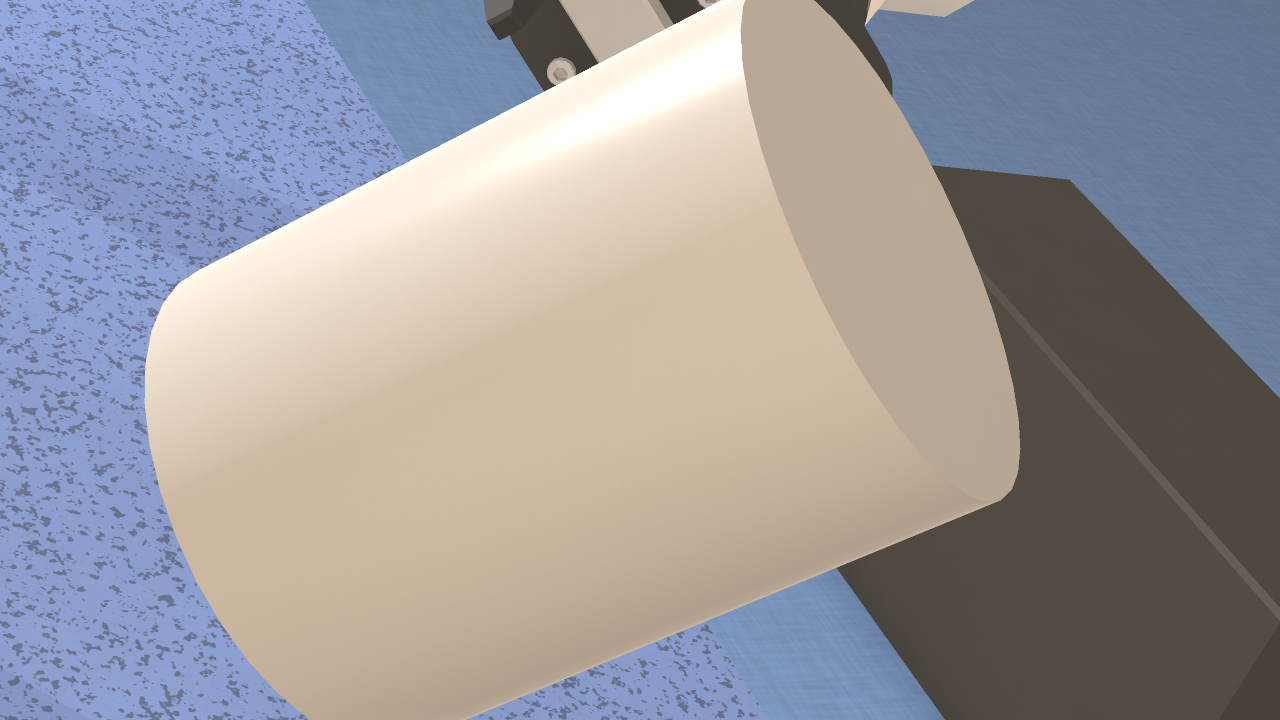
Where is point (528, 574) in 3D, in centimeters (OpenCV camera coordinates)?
(-1.5, 2.8, 33.1)

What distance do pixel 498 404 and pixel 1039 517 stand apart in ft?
4.966

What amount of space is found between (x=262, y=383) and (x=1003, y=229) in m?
1.643

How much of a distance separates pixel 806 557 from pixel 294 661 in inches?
2.80

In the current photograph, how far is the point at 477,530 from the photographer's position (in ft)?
1.076

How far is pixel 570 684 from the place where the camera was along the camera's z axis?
0.474 metres

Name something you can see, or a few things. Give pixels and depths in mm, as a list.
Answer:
- mug (582,377): 317 mm

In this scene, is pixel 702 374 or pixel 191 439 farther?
pixel 191 439

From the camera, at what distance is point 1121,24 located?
334.1 centimetres

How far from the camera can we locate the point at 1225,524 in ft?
5.515

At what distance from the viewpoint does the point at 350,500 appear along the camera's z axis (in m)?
0.331

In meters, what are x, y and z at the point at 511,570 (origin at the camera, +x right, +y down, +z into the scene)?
(-0.017, 0.027, 0.331)

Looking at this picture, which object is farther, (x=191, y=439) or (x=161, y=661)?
(x=161, y=661)

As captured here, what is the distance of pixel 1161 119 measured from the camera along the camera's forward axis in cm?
310.1

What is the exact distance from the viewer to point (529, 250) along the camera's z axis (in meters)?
0.322

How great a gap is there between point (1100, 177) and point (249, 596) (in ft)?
8.564

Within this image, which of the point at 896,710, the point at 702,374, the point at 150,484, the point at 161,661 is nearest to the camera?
the point at 702,374

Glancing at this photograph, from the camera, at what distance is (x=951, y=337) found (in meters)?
0.348
